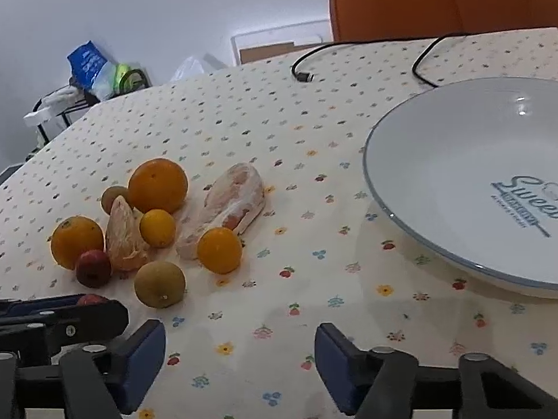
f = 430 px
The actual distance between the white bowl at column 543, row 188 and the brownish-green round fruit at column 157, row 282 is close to 9.1 in.
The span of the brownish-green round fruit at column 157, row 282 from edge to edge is 1.1 in.
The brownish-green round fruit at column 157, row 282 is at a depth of 8.8 in.
